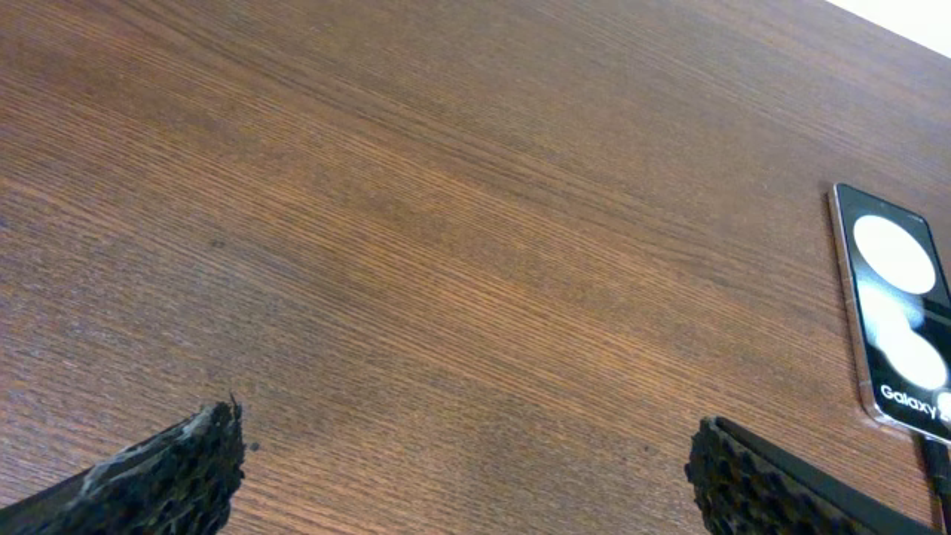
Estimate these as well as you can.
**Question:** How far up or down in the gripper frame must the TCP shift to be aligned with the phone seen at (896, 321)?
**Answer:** down 0.075m

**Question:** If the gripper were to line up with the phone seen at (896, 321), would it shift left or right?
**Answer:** right

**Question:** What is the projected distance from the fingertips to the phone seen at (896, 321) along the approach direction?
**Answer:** 0.161m

